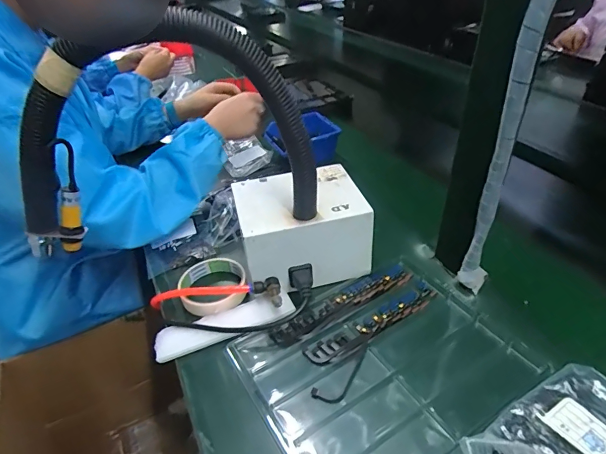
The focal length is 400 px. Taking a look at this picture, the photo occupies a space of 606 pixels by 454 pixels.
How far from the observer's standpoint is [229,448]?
0.367 m

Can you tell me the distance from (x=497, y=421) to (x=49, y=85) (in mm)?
495

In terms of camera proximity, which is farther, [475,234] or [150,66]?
[150,66]

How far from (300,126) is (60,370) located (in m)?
0.692

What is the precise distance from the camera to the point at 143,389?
87.4 centimetres

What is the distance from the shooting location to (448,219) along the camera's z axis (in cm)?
49.5

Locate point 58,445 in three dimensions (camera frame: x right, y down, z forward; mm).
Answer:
(-490, 438, 798)

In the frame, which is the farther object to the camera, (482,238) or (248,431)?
(482,238)

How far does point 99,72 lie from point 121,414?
3.111ft

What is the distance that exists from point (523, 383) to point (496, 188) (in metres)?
0.198

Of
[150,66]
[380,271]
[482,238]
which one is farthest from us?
[150,66]

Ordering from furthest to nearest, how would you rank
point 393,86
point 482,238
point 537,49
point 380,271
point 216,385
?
point 393,86
point 380,271
point 482,238
point 216,385
point 537,49

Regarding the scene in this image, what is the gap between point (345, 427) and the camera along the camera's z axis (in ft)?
1.222

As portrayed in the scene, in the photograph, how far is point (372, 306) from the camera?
0.483m

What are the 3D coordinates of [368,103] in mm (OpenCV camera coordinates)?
(271, -510, 1666)

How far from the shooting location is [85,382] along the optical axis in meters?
0.795

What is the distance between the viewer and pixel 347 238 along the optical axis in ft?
1.600

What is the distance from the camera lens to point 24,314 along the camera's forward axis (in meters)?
0.652

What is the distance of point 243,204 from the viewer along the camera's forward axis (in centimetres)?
51.1

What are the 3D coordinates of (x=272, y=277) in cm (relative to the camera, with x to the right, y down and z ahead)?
(-3.7, 6.2, 49.1)

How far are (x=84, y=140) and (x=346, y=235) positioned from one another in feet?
1.311

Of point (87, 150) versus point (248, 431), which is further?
point (87, 150)

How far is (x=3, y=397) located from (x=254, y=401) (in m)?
0.607
